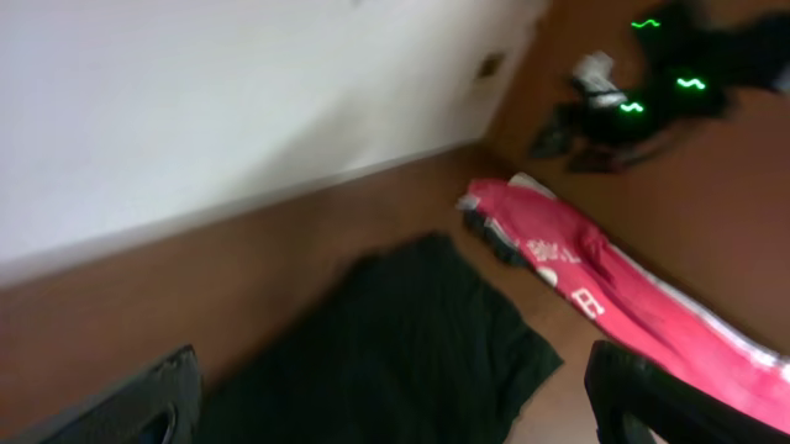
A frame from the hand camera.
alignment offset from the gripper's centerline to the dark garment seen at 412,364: 0.021 m to the right, 0.319 m down
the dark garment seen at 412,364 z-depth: 0.517 m
